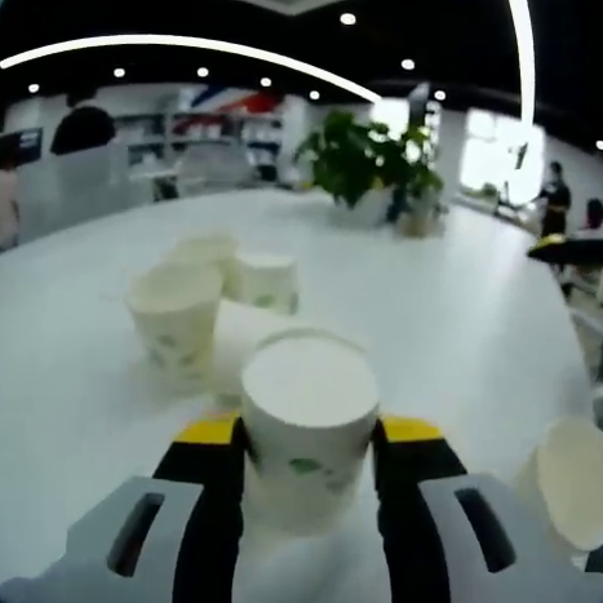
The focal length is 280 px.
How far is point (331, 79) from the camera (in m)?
3.69
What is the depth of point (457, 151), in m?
3.97
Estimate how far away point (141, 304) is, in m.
0.15
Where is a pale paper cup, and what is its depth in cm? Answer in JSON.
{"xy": [213, 248], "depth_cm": 23.6}
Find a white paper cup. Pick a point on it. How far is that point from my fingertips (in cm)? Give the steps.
Where the fingertips would meet: at (295, 407), depth ≈ 12.4 cm
White paper cup: at (265, 276), depth ≈ 20.9 cm
Ahead = object depth − fingertip depth = 20.9 − 12.4 = 8.5 cm
Right of the fingertips ≈ -2.5 cm
Down from the fingertips ≈ -6.9 cm
Total distance = √(ahead² + right² + down²) = √(8.5² + (-2.5)² + (-6.9)²) = 11.2 cm
